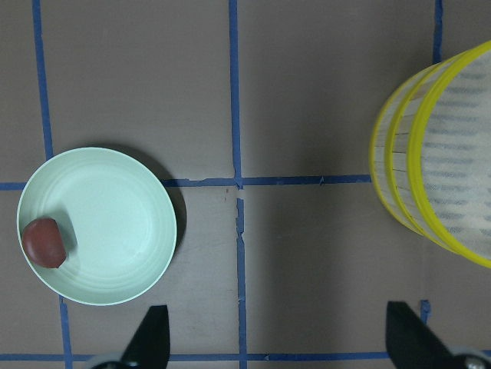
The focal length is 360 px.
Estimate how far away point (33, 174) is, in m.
0.43
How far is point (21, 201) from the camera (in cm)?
43.8
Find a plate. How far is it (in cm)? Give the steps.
Location: (111, 209)
Endpoints: (17, 226), (176, 226)
Size in the image = 176 - 17 = 159 px
Physical size ≈ 19.8 cm
Distance from the camera = focal length * physical size / size in the image = 360 * 19.8 / 159 = 44.8 cm
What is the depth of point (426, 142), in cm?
35.9
